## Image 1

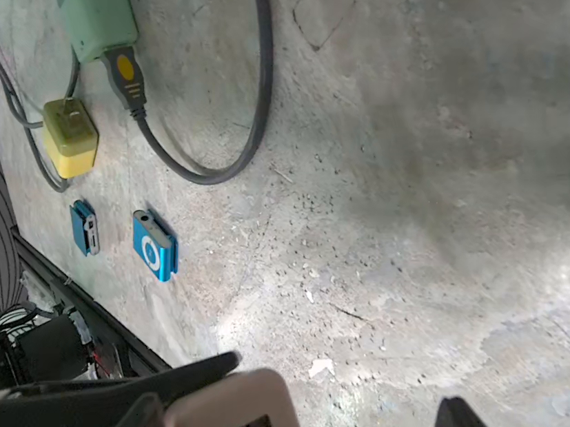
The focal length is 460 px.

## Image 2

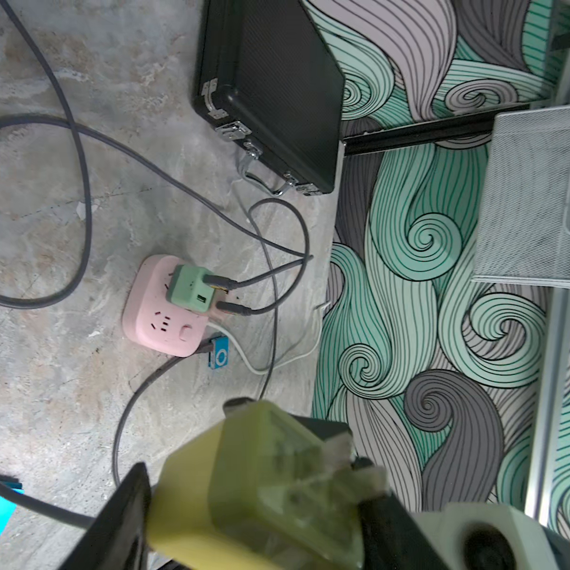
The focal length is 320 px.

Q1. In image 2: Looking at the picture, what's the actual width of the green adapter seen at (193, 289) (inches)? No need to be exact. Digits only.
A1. 2

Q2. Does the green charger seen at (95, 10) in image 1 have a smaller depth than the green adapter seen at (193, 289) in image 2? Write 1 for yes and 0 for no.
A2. 1

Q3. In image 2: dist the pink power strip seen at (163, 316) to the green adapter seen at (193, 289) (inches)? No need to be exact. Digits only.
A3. 2

